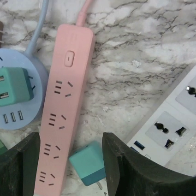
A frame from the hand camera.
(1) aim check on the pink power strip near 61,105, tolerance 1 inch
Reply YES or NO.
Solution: NO
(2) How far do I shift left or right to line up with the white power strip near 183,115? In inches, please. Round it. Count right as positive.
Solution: +5
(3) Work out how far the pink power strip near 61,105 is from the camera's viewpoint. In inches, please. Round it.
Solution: 10
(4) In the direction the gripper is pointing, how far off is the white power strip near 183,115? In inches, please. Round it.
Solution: 2
